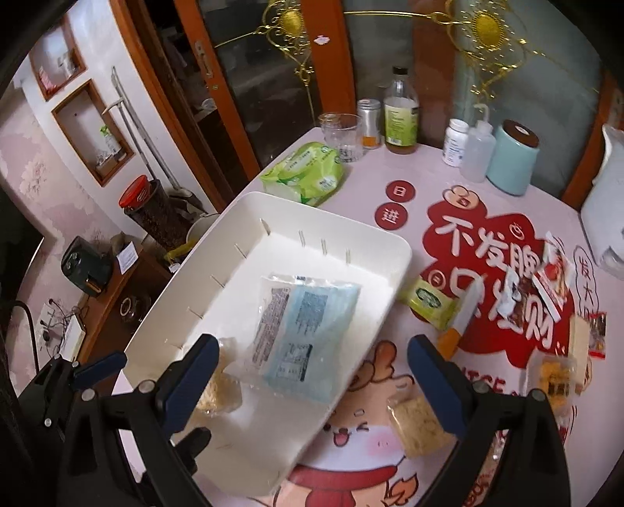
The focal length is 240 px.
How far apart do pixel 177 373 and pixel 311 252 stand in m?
0.293

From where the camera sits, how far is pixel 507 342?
231 millimetres

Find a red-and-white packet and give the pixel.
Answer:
[554, 281]

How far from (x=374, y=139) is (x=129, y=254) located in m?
1.300

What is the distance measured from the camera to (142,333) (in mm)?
244

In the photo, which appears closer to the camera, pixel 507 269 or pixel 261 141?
pixel 507 269

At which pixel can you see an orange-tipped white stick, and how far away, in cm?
(462, 316), 22.3 cm

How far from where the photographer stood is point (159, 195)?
101.4 cm

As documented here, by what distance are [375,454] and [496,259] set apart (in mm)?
327

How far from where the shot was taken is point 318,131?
56.9 centimetres

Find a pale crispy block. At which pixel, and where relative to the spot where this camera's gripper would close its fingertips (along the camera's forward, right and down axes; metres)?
(421, 425), offset (0.060, 0.112, 0.126)

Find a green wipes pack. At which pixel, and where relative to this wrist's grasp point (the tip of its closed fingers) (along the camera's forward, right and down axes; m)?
[308, 176], offset (0.272, -0.009, -0.200)

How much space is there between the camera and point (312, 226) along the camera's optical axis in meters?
0.314

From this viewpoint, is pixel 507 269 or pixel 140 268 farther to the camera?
pixel 140 268

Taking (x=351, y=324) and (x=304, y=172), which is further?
(x=304, y=172)

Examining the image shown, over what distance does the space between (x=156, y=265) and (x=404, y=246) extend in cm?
131.8

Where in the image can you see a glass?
[343,137]

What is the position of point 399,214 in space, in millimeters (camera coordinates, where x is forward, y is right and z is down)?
(370, 143, -89)

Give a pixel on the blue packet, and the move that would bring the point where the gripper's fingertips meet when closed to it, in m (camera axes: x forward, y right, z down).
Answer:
(300, 332), offset (0.135, -0.015, 0.036)

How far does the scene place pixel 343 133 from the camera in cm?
42.1

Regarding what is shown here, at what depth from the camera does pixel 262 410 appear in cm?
25.1

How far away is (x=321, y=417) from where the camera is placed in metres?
0.235

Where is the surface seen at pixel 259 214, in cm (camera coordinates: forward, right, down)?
(35.6, -8.2, -8.3)
